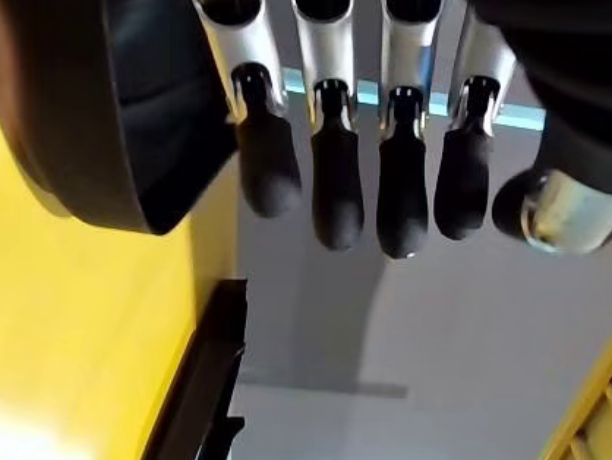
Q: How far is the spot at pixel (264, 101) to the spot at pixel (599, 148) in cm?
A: 9 centimeters
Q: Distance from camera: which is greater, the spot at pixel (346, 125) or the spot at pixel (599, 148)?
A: the spot at pixel (346, 125)
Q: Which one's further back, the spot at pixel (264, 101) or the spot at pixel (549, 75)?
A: the spot at pixel (264, 101)
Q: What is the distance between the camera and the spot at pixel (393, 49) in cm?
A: 14 centimeters
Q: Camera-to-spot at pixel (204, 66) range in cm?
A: 35 centimeters
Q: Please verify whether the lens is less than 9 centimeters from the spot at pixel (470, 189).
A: no
